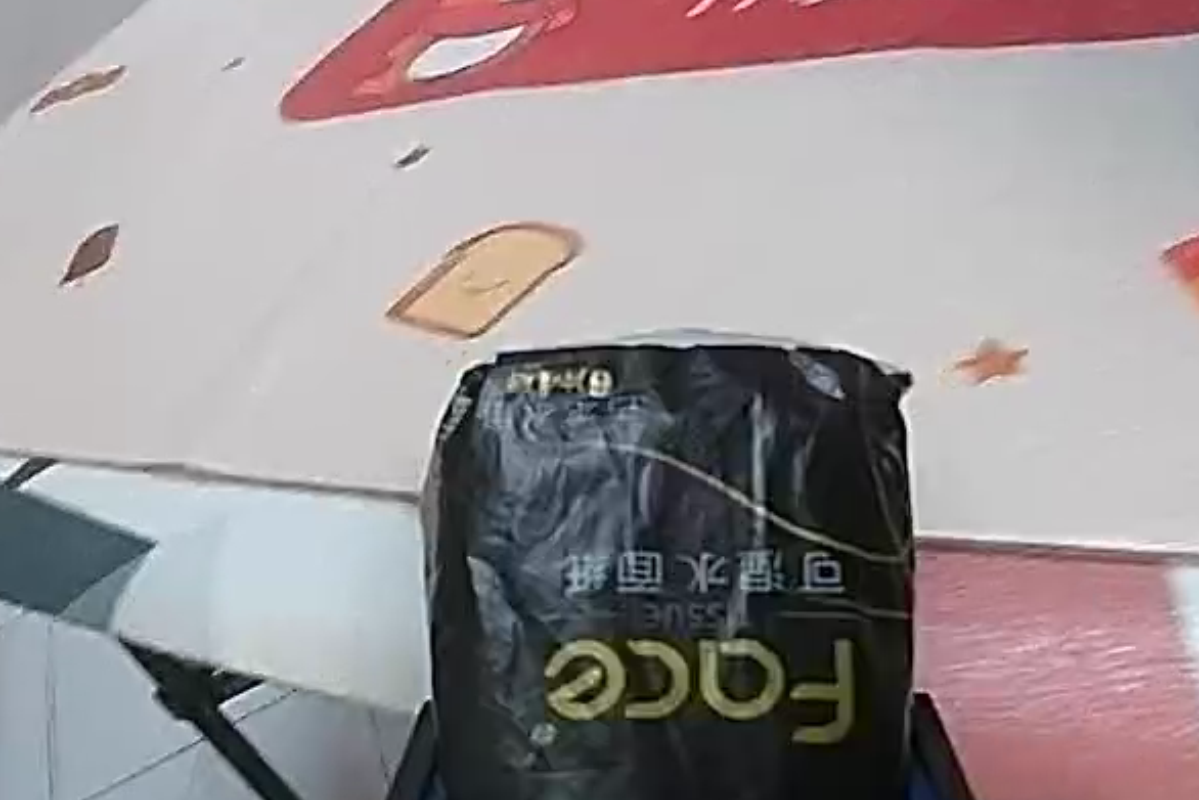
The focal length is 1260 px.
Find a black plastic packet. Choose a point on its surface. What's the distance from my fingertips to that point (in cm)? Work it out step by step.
Where the fingertips would meet: at (689, 777), depth ≈ 12.9 cm
Black plastic packet: at (670, 543), depth ≈ 10.6 cm
Ahead = object depth - fingertip depth = 10.6 - 12.9 = -2.3 cm
Right of the fingertips ≈ -0.2 cm
Down from the fingertips ≈ -2.7 cm
Total distance = √(ahead² + right² + down²) = √((-2.3)² + (-0.2)² + (-2.7)²) = 3.6 cm
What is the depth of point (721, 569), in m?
0.105
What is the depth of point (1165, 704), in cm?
17.1
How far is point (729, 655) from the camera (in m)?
0.102
